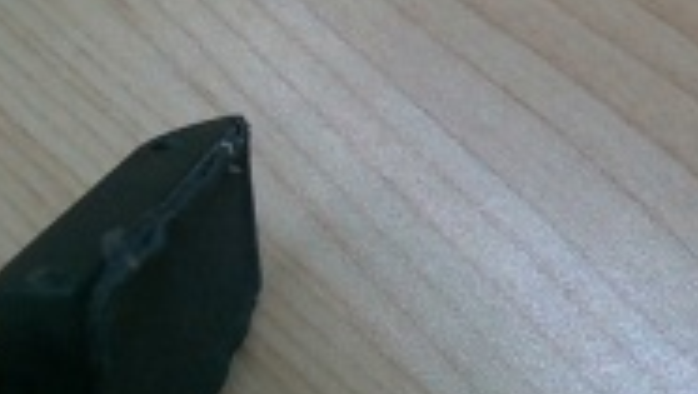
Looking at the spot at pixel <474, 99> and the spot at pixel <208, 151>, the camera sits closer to the spot at pixel <208, 151>.
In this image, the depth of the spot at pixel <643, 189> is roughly 10.4 centimeters.
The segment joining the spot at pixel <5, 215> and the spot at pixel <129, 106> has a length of 2.1 centimeters.
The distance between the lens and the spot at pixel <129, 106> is 12.2 centimeters.
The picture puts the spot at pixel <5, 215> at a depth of 11.9 centimeters.
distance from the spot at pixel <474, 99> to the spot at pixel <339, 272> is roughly 3.0 centimeters
